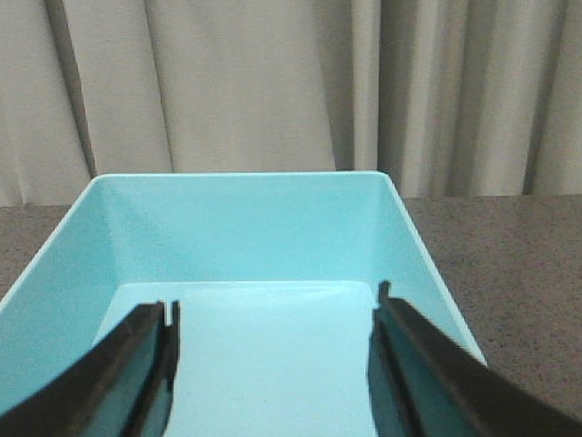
From the viewpoint of this photo, pixel (287,118) is 0.651 metres away.
By my estimate, pixel (507,51) is 0.650 metres from the camera.
In this photo, of pixel (246,112) and pixel (130,178), the one closer to the camera is pixel (130,178).
